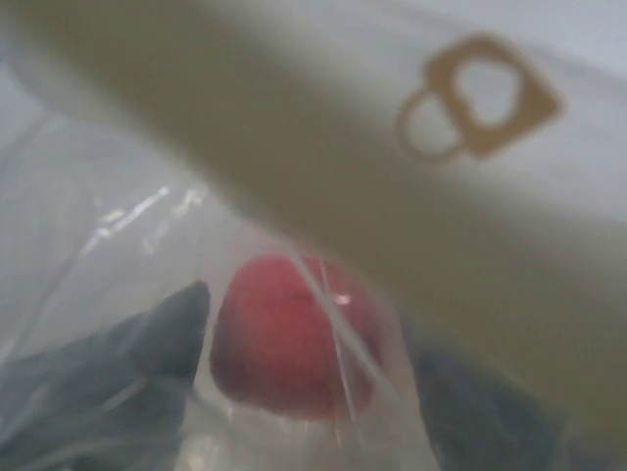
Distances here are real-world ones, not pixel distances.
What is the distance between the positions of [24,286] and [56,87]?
0.144 m

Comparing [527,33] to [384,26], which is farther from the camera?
[384,26]

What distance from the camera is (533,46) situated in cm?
18.0

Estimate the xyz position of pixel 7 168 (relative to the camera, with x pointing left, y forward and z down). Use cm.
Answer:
(22.0, 27.2, -5.0)

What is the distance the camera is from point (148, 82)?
0.248m

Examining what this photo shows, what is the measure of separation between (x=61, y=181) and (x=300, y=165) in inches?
6.63

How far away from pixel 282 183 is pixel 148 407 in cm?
13.3

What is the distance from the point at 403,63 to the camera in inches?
7.79

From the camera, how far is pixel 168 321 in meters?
0.107

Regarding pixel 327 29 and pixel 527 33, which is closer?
pixel 527 33

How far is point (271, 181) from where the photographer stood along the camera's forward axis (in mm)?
205

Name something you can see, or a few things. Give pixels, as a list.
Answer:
- red ball (289, 339)

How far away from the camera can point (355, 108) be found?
0.659 ft

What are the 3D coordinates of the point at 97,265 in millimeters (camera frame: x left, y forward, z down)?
(128, 227, 16)

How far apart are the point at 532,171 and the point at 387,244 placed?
0.071 meters

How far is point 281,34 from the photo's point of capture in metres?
0.226

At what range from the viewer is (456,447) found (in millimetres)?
96

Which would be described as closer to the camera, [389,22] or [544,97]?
[544,97]
